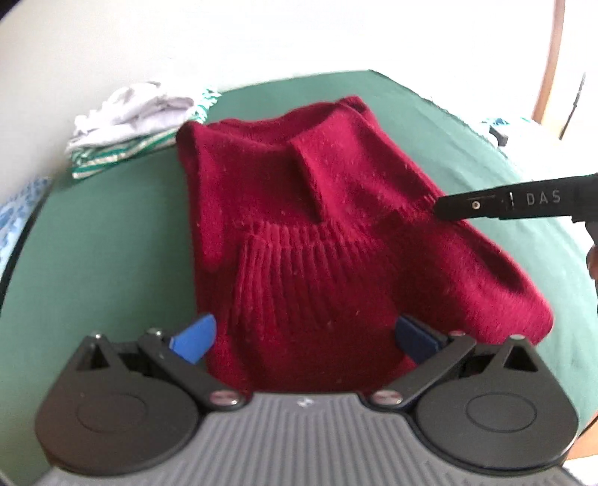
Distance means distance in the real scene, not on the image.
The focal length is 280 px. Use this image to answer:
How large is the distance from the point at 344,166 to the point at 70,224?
34.4cm

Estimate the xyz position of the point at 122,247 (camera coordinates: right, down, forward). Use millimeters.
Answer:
(-184, -6, 241)

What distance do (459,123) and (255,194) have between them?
41.2 cm

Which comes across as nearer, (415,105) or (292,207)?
(292,207)

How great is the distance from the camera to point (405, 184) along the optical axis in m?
0.26

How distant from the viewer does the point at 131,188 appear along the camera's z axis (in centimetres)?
30.1

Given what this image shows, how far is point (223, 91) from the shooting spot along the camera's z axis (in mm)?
496

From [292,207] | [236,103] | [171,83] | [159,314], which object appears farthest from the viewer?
[236,103]

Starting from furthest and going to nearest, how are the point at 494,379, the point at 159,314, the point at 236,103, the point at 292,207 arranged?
the point at 236,103, the point at 292,207, the point at 159,314, the point at 494,379

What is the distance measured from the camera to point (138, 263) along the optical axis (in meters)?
0.23

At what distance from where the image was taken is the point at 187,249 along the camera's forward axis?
23.7 cm

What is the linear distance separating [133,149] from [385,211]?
37.6cm

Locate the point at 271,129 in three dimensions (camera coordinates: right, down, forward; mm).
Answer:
(-46, -169, 356)

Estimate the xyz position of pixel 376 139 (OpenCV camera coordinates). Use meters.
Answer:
(0.084, -0.132, 0.303)

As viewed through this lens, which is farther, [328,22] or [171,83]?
[328,22]

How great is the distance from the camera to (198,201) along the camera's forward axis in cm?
24.7

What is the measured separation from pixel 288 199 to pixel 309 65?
0.54 metres

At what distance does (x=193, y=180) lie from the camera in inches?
10.98

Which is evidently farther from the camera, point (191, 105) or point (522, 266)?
point (191, 105)

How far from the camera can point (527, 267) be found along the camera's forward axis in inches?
8.75

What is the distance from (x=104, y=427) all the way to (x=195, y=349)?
0.07m

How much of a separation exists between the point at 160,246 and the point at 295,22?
594mm

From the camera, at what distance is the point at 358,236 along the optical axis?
21.4 cm
